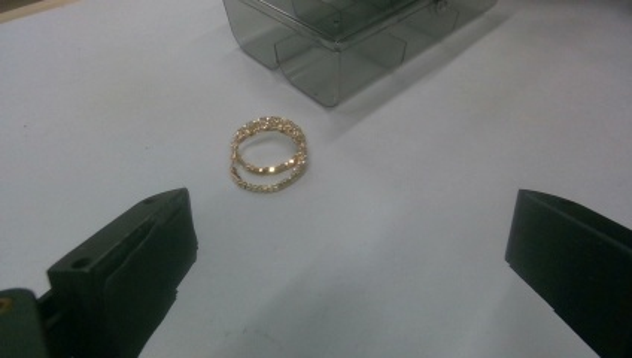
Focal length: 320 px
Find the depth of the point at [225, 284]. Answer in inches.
5.5
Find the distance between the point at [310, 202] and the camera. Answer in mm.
164
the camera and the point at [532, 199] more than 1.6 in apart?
Yes
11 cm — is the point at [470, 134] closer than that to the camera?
No
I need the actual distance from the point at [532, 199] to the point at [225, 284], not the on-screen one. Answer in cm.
11.8
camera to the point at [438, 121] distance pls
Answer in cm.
19.5
